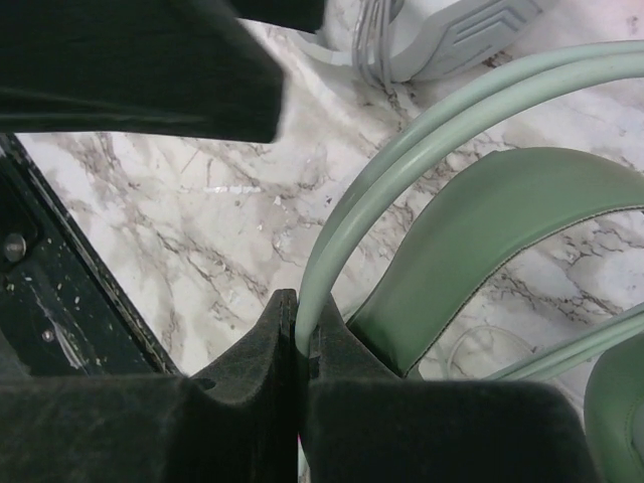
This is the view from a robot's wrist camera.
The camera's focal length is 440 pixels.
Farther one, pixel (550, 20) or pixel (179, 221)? pixel (179, 221)
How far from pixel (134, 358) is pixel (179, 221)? 0.14 metres
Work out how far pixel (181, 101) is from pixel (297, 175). 0.31 metres
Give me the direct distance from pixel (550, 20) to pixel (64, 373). 0.54 metres
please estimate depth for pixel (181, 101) 0.07 metres
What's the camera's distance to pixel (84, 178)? 0.45 metres
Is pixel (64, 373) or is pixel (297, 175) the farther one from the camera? pixel (64, 373)
